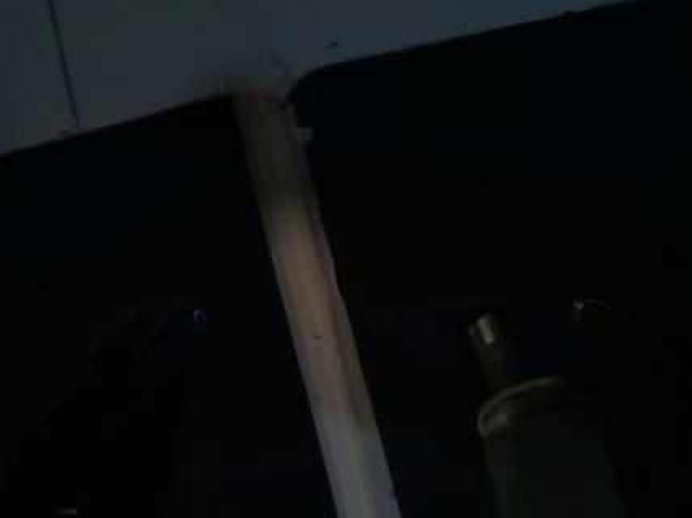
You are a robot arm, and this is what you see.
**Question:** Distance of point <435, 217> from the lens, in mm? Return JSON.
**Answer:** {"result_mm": 634}

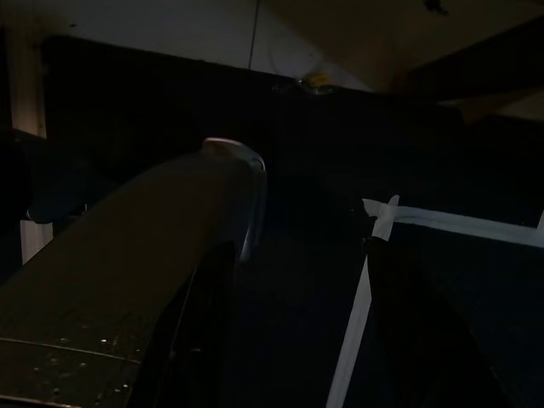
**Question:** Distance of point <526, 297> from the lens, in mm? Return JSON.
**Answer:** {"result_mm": 674}

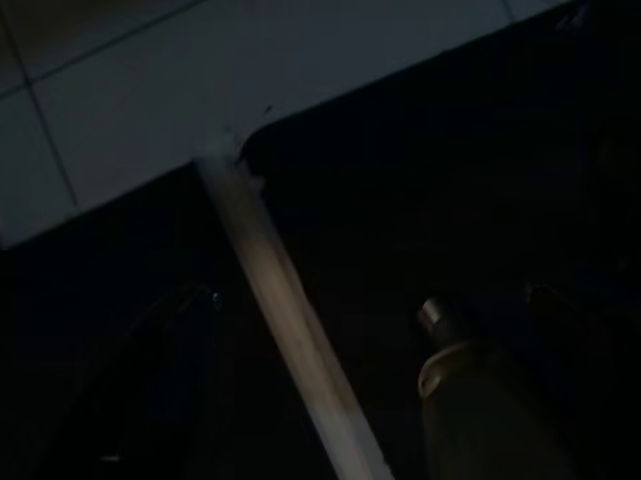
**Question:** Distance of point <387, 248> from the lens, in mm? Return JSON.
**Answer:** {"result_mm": 644}

